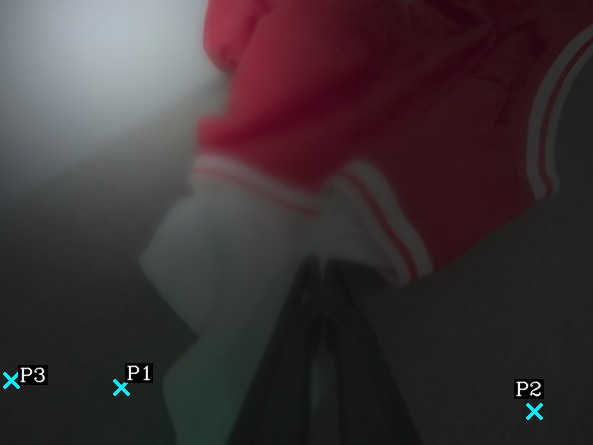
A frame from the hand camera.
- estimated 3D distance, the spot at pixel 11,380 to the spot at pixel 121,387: 5 cm
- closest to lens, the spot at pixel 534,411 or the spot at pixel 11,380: the spot at pixel 534,411
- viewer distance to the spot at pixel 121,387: 13 cm
